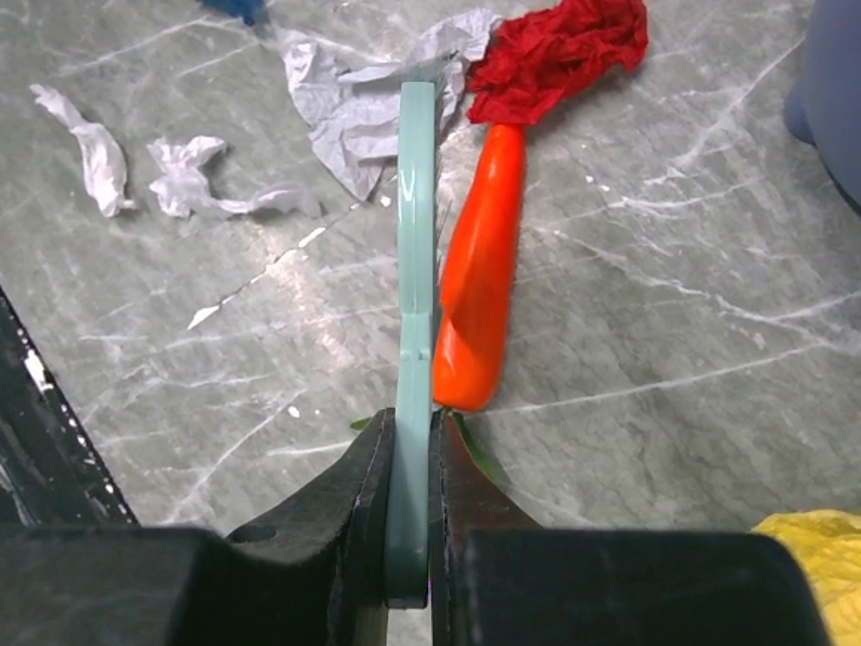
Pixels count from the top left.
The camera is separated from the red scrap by 31.1 centimetres.
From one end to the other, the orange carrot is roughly 15.7 centimetres.
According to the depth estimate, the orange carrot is 31.8 centimetres from the camera.
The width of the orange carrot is 3.7 centimetres.
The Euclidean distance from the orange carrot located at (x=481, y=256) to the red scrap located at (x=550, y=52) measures 11.5 centimetres.
